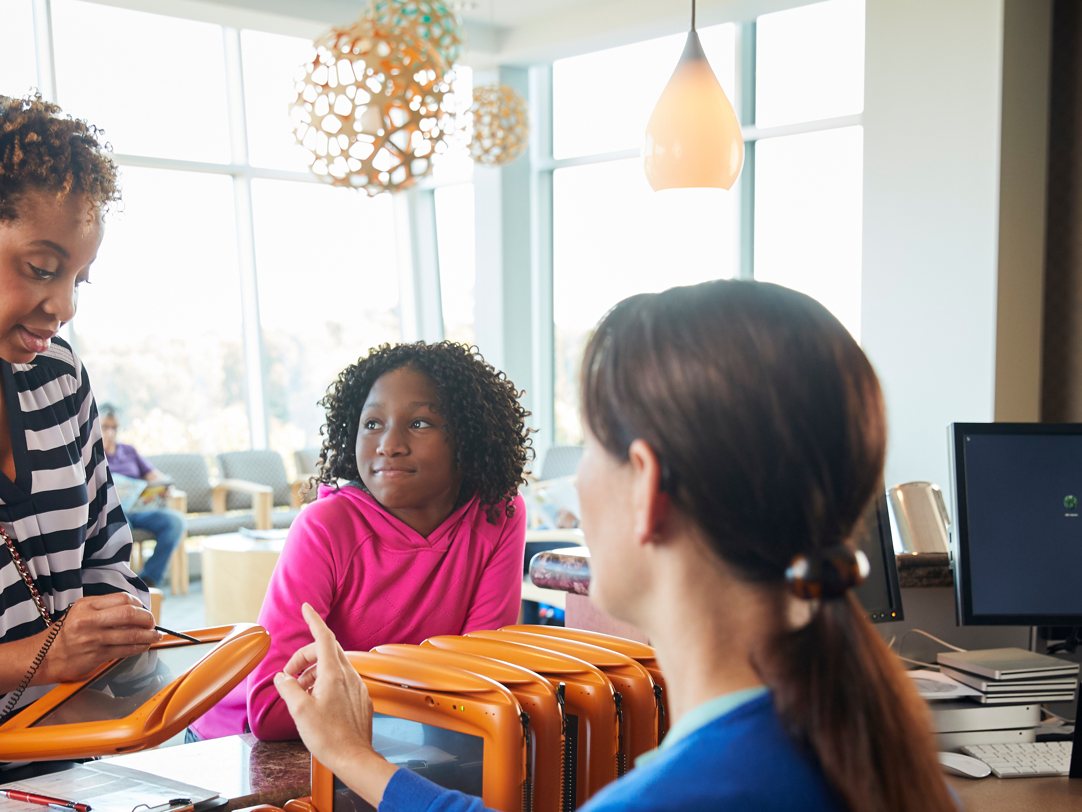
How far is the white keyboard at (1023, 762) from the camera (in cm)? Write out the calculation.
Endpoints: (961, 751), (1072, 749)
Physical span ~ 18.4 cm
Span in pixels = sqrt((1072 - 961)**2 + (751 - 749)**2) = 111 px
Focal length ~ 1210 px
Depth = focal length * physical span / span in pixels = 1210 * 18.4 / 111 = 200.6 cm
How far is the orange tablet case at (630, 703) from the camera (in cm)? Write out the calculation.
Endpoints: (486, 631), (631, 769)
Physical span ~ 24.2 cm
Span in pixels = sqrt((631 - 486)**2 + (769 - 631)**2) = 200 px
Depth = focal length * physical span / span in pixels = 1210 * 24.2 / 200 = 146.4 cm
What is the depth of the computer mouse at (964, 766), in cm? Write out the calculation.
Endpoints: (939, 760), (991, 771)
Physical span ~ 8.8 cm
Span in pixels = sqrt((991 - 939)**2 + (771 - 760)**2) = 53 px
Depth = focal length * physical span / span in pixels = 1210 * 8.8 / 53 = 200.9 cm
